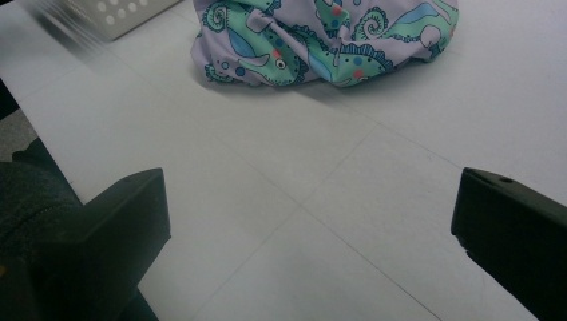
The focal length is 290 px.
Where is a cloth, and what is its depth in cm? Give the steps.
Pixel: (321, 40)
Edge pixels: (194, 43), (448, 43)
Size in pixels = 448 − 194 = 254 px
Physical size ≈ 22.8 cm
Depth = focal length × physical size ÷ size in pixels = 290 × 22.8 ÷ 254 = 26.0 cm
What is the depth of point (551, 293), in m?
0.07
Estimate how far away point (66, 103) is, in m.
0.29
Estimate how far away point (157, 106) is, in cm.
27.2
